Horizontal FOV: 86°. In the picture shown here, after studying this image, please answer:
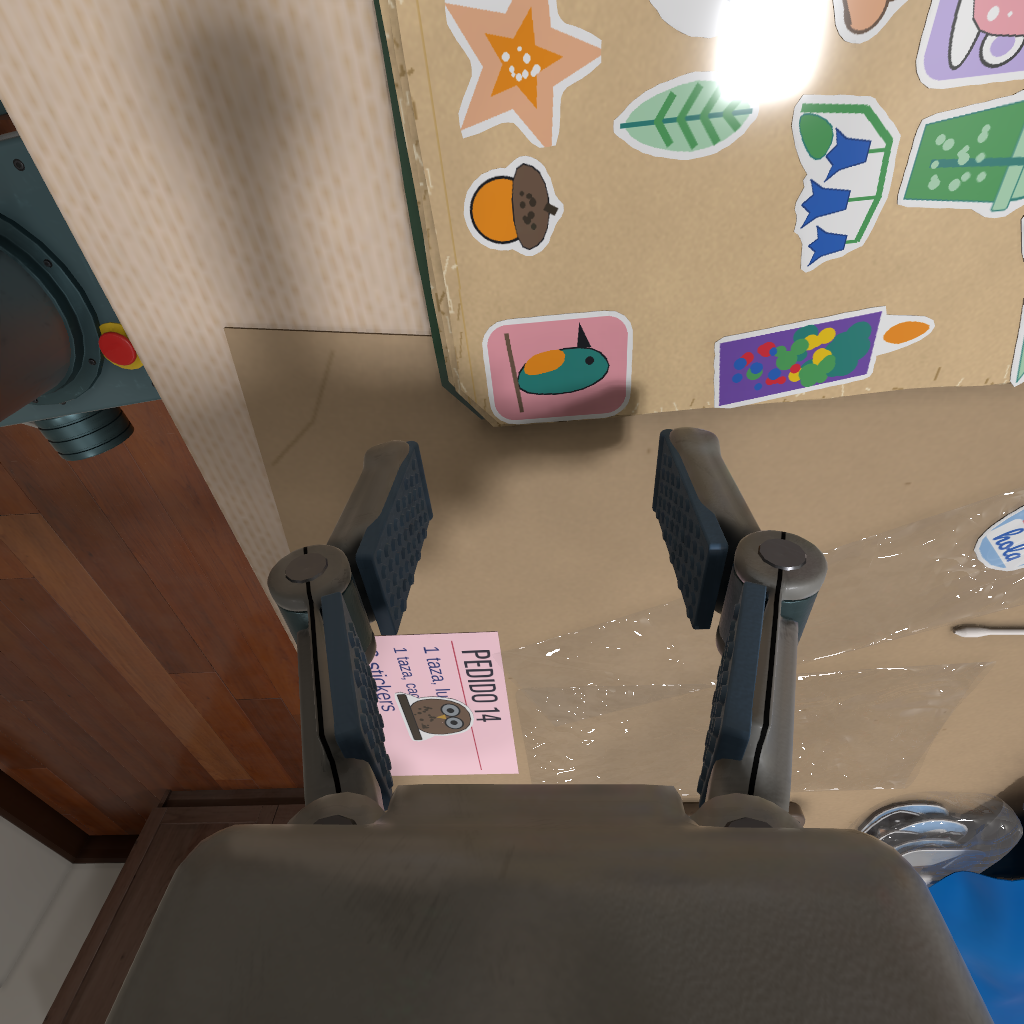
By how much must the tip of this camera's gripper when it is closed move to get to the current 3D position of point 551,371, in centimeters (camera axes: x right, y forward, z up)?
(0.5, 2.2, 3.8)

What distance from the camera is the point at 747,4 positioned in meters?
0.110

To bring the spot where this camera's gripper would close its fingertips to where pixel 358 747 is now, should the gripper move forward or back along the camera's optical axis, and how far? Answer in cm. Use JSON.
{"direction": "back", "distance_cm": 5.8}

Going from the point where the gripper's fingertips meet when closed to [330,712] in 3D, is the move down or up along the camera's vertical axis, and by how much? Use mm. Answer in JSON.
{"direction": "down", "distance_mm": 32}

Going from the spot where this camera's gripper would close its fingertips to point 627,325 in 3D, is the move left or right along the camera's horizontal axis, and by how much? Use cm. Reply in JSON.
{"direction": "right", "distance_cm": 2.5}

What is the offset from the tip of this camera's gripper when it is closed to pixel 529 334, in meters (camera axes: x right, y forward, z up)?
(-0.002, 0.016, 0.046)

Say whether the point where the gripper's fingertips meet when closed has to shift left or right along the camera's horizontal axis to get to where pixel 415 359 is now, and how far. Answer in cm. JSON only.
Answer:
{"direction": "left", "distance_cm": 3.6}

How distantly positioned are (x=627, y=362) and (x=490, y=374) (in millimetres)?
39

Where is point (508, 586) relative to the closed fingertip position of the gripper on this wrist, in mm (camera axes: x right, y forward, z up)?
(-8, 88, -34)

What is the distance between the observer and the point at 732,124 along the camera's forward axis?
12.2 cm

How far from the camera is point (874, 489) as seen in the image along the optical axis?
191mm

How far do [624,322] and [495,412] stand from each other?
0.148 ft

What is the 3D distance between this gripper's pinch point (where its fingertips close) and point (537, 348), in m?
0.047

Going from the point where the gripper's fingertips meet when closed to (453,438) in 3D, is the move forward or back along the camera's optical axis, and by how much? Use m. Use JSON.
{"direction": "forward", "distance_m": 0.045}

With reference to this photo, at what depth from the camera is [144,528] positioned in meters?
1.220

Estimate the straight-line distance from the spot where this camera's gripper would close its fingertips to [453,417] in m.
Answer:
0.055

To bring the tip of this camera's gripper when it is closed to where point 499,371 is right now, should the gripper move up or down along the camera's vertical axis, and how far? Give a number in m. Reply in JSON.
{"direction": "up", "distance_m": 0.038}

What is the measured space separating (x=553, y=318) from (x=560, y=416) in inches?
1.18

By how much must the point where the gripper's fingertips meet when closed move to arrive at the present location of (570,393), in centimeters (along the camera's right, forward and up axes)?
(1.1, 2.6, 3.2)

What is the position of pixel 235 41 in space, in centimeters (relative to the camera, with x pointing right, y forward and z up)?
(-6.1, 12.1, 10.4)
